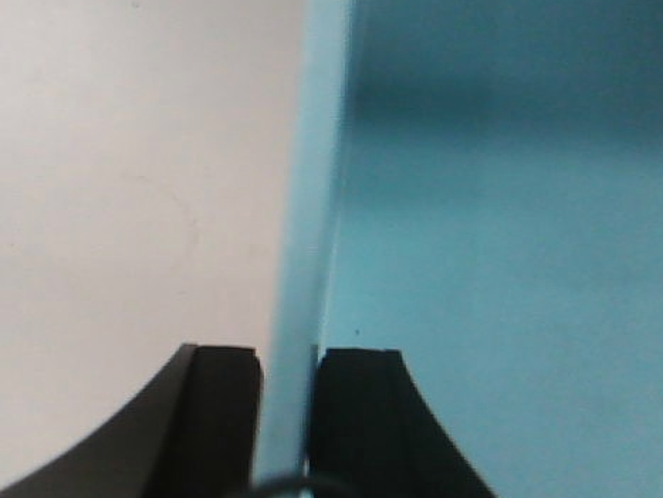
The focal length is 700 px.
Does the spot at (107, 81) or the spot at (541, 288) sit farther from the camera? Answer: That's the spot at (107, 81).
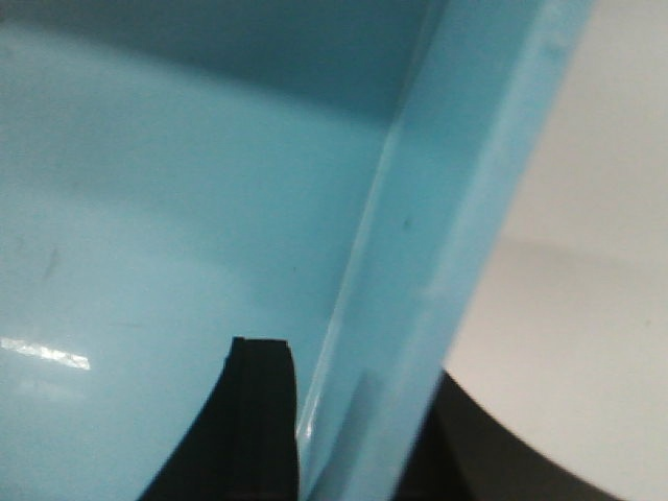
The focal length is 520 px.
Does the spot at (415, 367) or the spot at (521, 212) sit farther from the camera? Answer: That's the spot at (521, 212).
